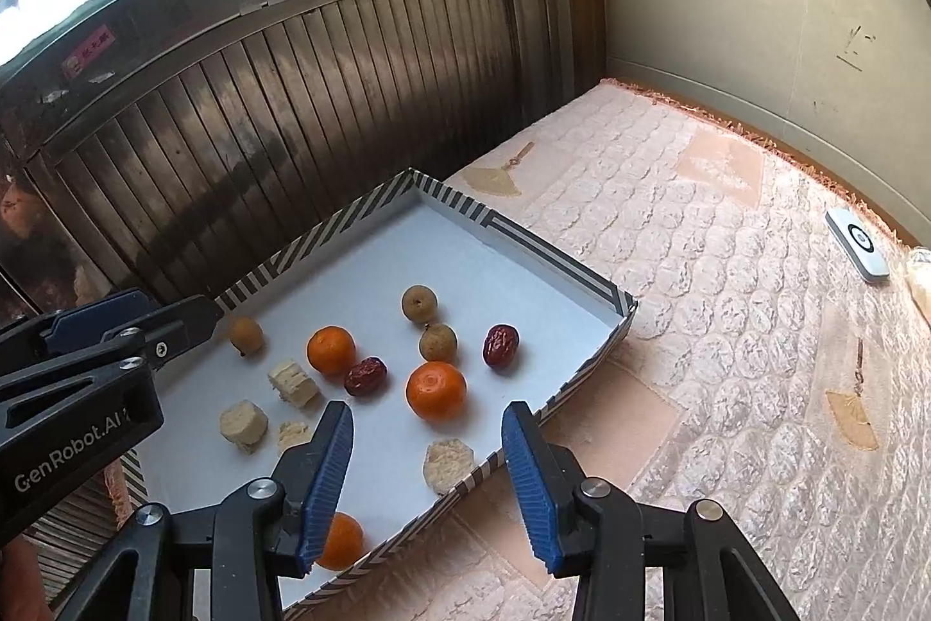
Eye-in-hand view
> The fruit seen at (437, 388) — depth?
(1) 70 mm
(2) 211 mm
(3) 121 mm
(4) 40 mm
(2)
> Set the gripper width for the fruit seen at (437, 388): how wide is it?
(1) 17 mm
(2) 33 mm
(2)
